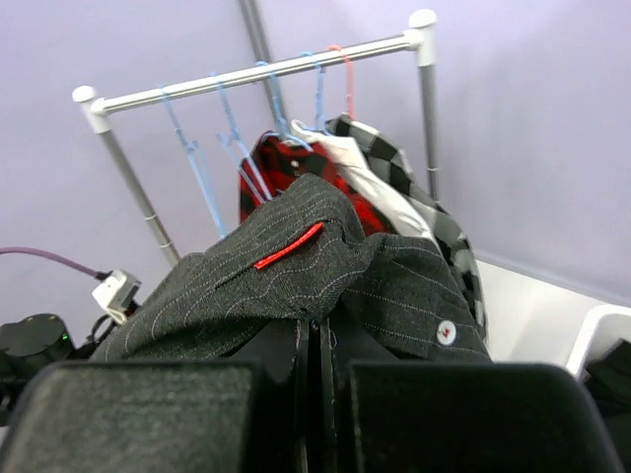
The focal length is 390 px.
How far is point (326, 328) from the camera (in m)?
0.094
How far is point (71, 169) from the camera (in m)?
0.702
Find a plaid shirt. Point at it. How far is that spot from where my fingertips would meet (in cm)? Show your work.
Where the fingertips would meet: pixel (314, 291), depth ≈ 14.9 cm
Plaid shirt: pixel (386, 160), depth ≈ 51.7 cm
Ahead = object depth - fingertip depth = 51.7 - 14.9 = 36.8 cm
Right of the fingertips ≈ 9.2 cm
Down from the fingertips ≈ -12.7 cm
Total distance = √(ahead² + right² + down²) = √(36.8² + 9.2² + (-12.7)²) = 40.0 cm
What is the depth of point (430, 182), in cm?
63.0
